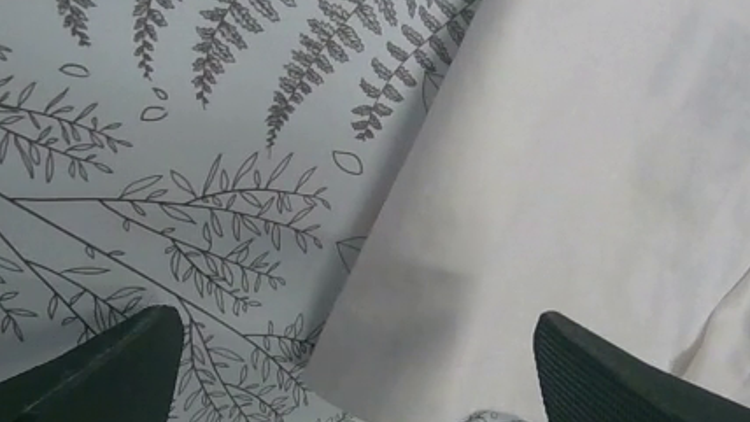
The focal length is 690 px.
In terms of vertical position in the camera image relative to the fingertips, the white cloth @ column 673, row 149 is further up.
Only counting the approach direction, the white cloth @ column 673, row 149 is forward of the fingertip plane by 74 mm.
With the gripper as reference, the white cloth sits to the right.
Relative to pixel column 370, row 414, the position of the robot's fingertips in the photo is higher.
